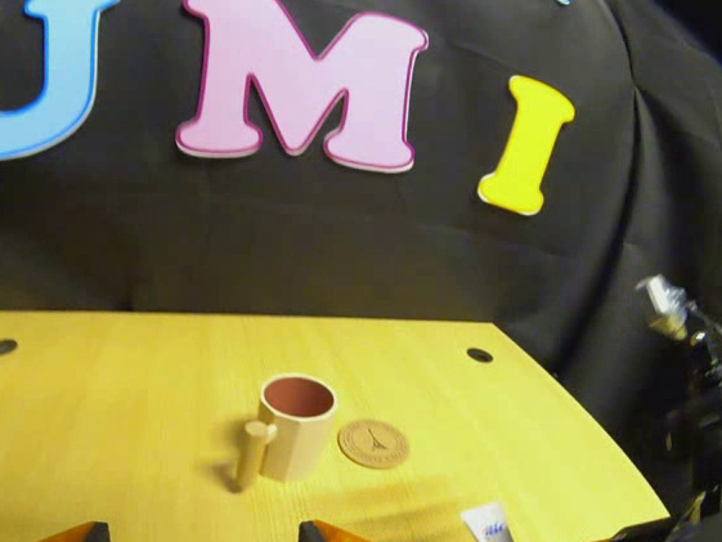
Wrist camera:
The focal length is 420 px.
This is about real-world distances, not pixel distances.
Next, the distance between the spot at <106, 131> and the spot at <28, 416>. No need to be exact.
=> ~44cm
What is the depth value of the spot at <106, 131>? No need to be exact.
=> ~46cm
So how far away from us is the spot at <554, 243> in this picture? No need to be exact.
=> ~86cm
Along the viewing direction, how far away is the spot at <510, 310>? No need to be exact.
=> ~91cm
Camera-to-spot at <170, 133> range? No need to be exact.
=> ~50cm
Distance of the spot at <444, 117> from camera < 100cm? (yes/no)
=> yes
